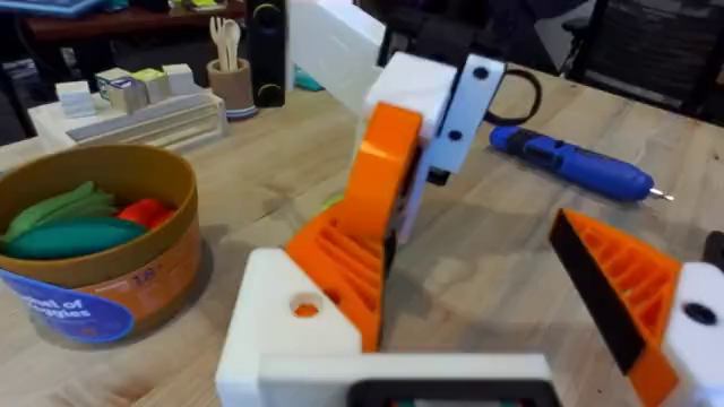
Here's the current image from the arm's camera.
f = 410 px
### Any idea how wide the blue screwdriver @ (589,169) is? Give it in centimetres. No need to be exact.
I'd estimate 4 centimetres.

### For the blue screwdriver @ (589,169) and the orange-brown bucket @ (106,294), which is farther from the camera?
It would be the blue screwdriver.

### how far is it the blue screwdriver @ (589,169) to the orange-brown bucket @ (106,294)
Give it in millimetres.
About 520 millimetres apart.

